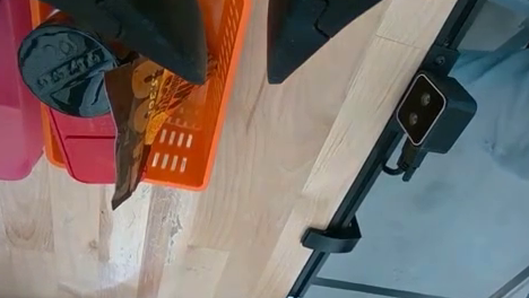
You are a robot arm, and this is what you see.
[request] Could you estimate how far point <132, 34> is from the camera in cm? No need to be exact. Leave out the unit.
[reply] 7
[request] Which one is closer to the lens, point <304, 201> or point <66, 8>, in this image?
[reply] point <66, 8>
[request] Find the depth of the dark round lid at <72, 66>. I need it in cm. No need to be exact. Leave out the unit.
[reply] 15
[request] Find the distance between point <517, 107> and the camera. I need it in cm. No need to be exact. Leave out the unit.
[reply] 37
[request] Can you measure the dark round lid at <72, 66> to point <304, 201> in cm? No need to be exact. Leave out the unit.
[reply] 26
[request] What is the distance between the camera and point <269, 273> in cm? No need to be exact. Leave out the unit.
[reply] 44
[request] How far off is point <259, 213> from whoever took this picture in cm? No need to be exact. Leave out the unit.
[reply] 38
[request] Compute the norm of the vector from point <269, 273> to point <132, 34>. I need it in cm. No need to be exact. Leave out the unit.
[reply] 41
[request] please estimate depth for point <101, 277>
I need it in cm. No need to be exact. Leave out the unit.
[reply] 44
